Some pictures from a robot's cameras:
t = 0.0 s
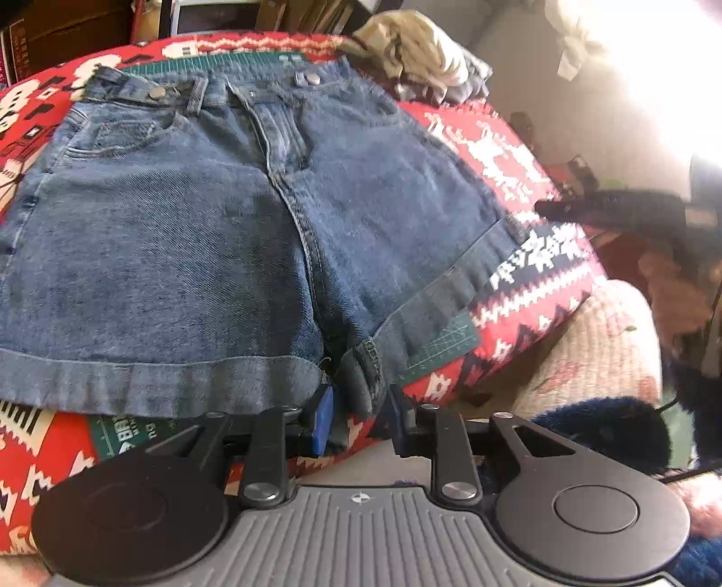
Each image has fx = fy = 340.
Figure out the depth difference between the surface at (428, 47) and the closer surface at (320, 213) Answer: about 106 millimetres
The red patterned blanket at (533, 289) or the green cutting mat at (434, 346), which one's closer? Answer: the green cutting mat
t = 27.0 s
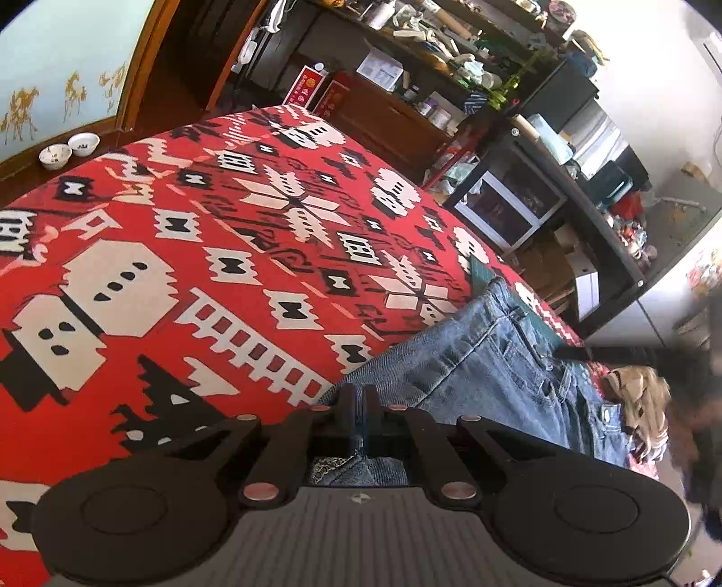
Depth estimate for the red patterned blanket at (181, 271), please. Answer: about 159 millimetres
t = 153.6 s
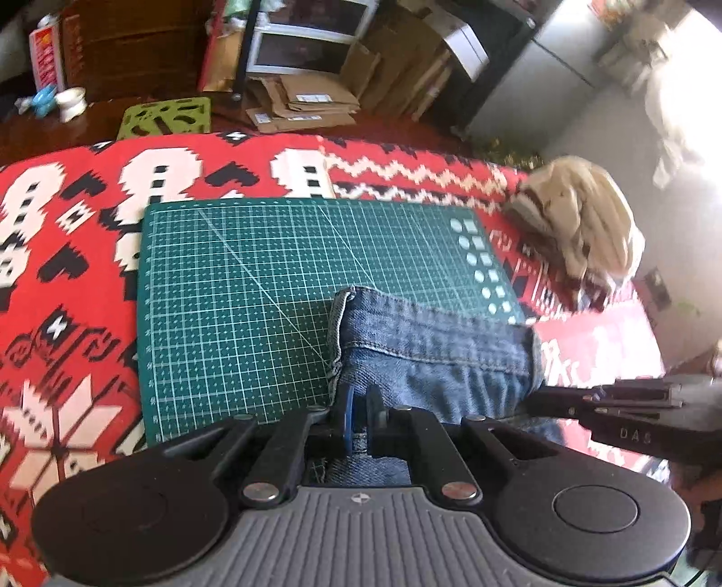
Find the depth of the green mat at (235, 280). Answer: about 205 millimetres
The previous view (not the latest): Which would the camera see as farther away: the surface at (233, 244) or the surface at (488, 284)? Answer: the surface at (488, 284)
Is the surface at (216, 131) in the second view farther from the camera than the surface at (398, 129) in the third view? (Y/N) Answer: N
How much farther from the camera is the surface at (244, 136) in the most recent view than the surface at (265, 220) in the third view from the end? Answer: 38 millimetres
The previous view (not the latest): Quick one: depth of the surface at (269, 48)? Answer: about 1399 millimetres
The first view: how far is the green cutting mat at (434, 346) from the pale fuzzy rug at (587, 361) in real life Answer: about 189 millimetres
